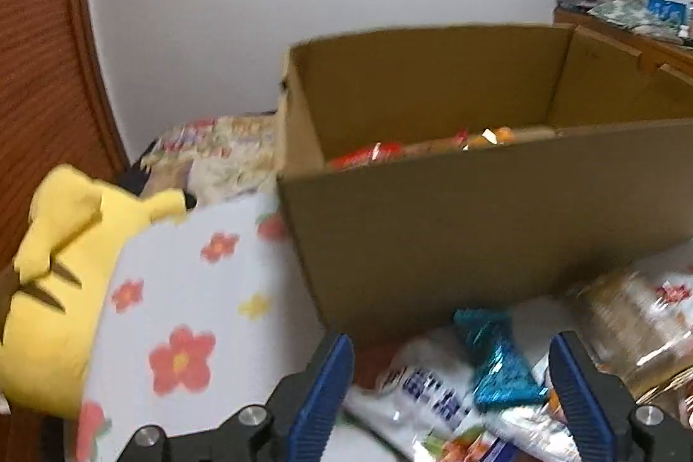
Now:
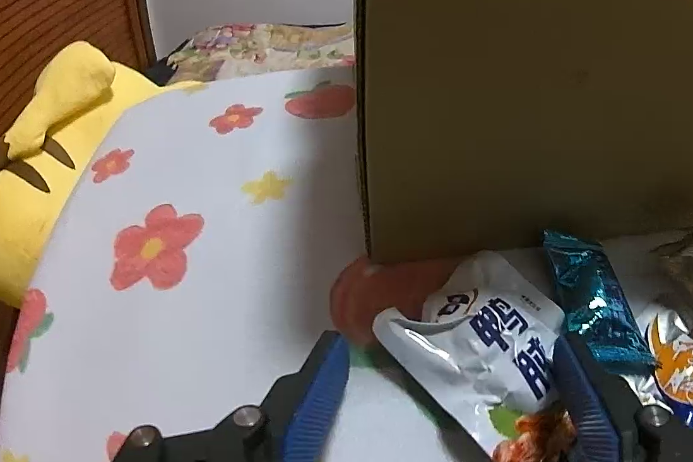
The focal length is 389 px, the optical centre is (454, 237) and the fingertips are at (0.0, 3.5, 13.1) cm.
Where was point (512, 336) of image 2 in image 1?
[431, 392]
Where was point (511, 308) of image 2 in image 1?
[431, 372]
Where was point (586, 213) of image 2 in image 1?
[497, 288]
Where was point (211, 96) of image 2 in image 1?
[195, 225]
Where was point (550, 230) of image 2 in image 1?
[463, 310]
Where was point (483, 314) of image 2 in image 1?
[411, 380]
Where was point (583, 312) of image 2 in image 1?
[485, 367]
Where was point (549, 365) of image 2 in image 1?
[461, 406]
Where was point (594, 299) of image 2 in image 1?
[493, 358]
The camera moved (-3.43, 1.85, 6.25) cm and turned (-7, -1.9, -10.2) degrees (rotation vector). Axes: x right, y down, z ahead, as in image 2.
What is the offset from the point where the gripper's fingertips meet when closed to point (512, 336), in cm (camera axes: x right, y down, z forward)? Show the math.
In image 1: (431, 392)
Lens distortion: small
Corrected for the turn = (431, 392) rotated by (7, 1.9, 10.2) degrees = (423, 334)
Disparity in x = 423 - 512 = -89 px
Pixels from centre = 423 - 454 = -31 px
Depth = (focal length * move right - pixels from centre * move ahead) / disparity = (389 * (-3.43) - (-31) * 6.25) / (-89) = (-1334.27 - (-193.75)) / (-89) = -1140.52 / (-89) = 12.8 cm
Right of the camera = (x - centre x) * depth / focal length = (512 - 454) * 12.8 / 389 = 1.9 cm
Down from the camera = (y - centre y) * depth / focal length = (336 - 237) * 12.8 / 389 = 3.3 cm
From the fingertips = (right, down, depth) - fingertips = (1.9, 3.3, 12.8) - (0.0, 3.5, 13.1) = (1.9, -0.2, -0.3) cm
Between the fingers? yes
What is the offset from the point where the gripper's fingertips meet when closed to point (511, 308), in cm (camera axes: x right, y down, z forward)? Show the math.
In image 1: (431, 372)
Lens distortion: small
Corrected for the turn = (431, 372) rotated by (7, 1.9, 10.2) degrees = (426, 316)
Disparity in x = 426 - 511 = -85 px
Pixels from centre = 426 - 454 = -28 px
Depth = (focal length * move right - pixels from centre * move ahead) / disparity = (389 * (-3.43) - (-28) * 6.25) / (-85) = (-1334.27 - (-175)) / (-85) = -1159.27 / (-85) = 13.6 cm
Right of the camera = (x - centre x) * depth / focal length = (511 - 454) * 13.6 / 389 = 2.0 cm
Down from the camera = (y - centre y) * depth / focal length = (308 - 237) * 13.6 / 389 = 2.5 cm
From the fingertips = (right, down, depth) - fingertips = (2.0, 2.5, 13.6) - (0.0, 3.5, 13.1) = (2.0, -1.0, 0.5) cm
Between the fingers? maybe
